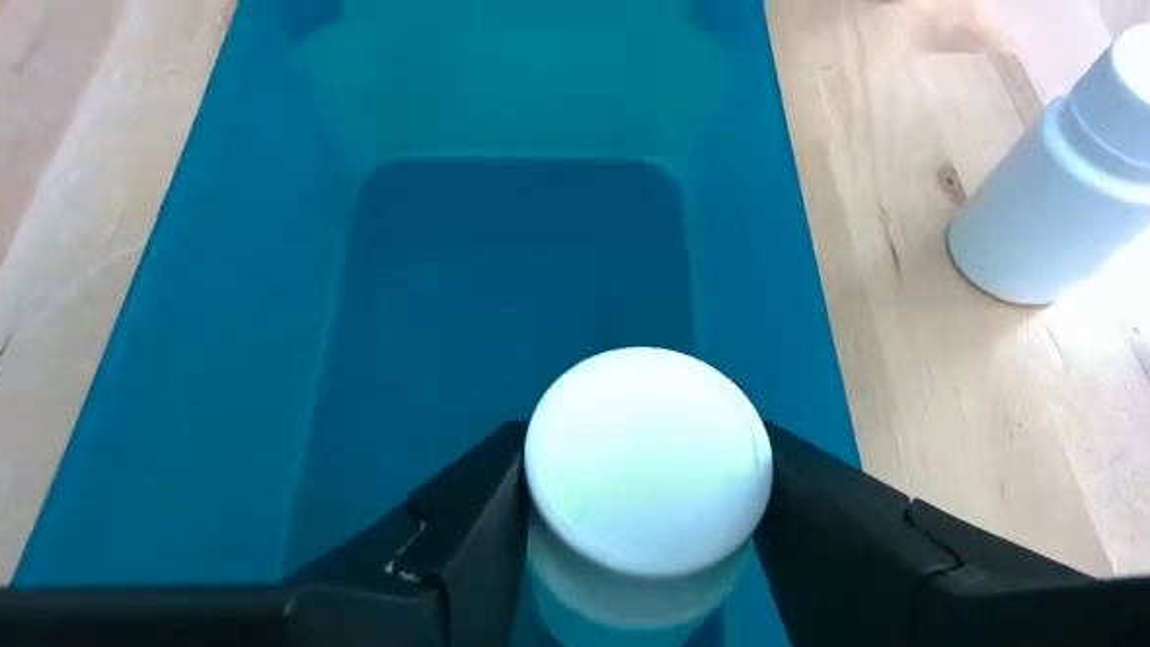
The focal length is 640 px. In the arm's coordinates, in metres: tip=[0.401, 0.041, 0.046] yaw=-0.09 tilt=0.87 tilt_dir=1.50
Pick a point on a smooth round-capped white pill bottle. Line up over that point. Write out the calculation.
Smooth round-capped white pill bottle: pixel (650, 468)
Going straight down, the gripper lands at: (650, 455)
Offset right in the picture ≈ -0.001 m
Offset up in the picture ≈ -0.008 m
Picture right, in the arm's axes = (cos(yaw), sin(yaw)) = (cos(-0.09), sin(-0.09)) = (0.996, -0.090)
Picture up, in the arm's axes = (-sin(yaw), cos(yaw)) = (0.090, 0.996)
Move = offset right × picture right + offset up × picture up = -0.001 × (0.996, -0.090) + (-0.008) × (0.090, 0.996) = (-0.002, -0.008) m
Target = tip + move = (0.401, 0.041) + (-0.002, -0.008) = (0.399, 0.033) m
Distance to move = √((-0.002)² + (-0.008)²) = 0.008 m
Already lined up (within 0.02 m)? 0.008 < 0.02, so yes
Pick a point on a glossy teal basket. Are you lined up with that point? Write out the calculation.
Glossy teal basket: pixel (203, 371)
Going straight down, the gripper lands at: (650, 455)
Offset right in the picture ≈ -0.089 m
Offset up in the picture ≈ 0.021 m
Picture right, in the arm's axes = (cos(yaw), sin(yaw)) = (cos(-0.09), sin(-0.09)) = (0.996, -0.090)
Picture up, in the arm's axes = (-sin(yaw), cos(yaw)) = (0.090, 0.996)
Move = offset right × picture right + offset up × picture up = -0.089 × (0.996, -0.090) + 0.021 × (0.090, 0.996) = (-0.087, 0.029) m
Target = tip + move = (0.401, 0.041) + (-0.087, 0.029) = (0.314, 0.070) m
Distance to move = √((-0.087)² + 0.029²) = 0.092 m
Lined up (within 0.02 m)? 0.092 ≥ 0.02, so no
